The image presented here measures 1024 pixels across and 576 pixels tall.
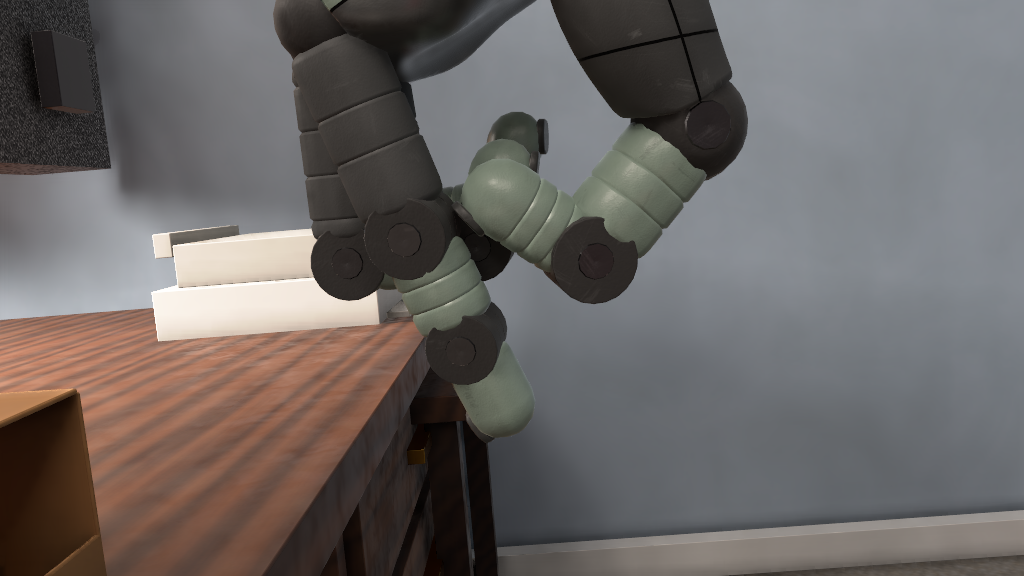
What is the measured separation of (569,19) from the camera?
183 mm

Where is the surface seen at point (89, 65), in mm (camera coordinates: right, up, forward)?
(-913, 481, 1731)

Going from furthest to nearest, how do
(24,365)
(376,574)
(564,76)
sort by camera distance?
1. (564,76)
2. (24,365)
3. (376,574)

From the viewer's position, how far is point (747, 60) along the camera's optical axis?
1.850 meters

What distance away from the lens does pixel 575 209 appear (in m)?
0.196

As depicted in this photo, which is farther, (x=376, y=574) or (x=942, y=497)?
(x=942, y=497)

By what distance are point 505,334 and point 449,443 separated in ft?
3.415

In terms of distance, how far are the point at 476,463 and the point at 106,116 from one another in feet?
3.902

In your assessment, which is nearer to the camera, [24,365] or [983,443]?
[24,365]

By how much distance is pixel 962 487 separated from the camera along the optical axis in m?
1.965

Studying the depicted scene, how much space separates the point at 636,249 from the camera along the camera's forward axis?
0.195 meters

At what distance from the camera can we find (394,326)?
1241 millimetres

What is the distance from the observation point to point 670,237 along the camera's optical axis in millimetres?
1902

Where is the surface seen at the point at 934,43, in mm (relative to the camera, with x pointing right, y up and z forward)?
(970, 562, 1839)

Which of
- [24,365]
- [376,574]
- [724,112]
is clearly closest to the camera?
[724,112]

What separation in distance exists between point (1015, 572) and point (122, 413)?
6.293 feet

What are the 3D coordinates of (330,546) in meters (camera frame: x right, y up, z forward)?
(-0.127, -0.181, 0.560)

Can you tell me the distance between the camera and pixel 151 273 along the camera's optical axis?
1930 mm

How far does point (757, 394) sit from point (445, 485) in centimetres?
100.0

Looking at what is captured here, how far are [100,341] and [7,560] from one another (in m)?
1.018

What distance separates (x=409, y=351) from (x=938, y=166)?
4.782 feet

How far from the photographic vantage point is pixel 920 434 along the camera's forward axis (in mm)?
1951

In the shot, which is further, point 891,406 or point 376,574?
point 891,406
